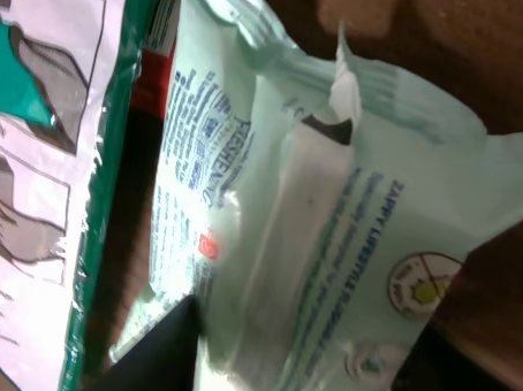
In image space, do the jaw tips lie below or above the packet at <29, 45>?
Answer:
Below
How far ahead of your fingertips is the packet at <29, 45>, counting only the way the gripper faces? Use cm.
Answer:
2.1 centimeters
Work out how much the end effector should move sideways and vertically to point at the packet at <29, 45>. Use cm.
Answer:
Left 6.0 centimeters, up 6.5 centimeters
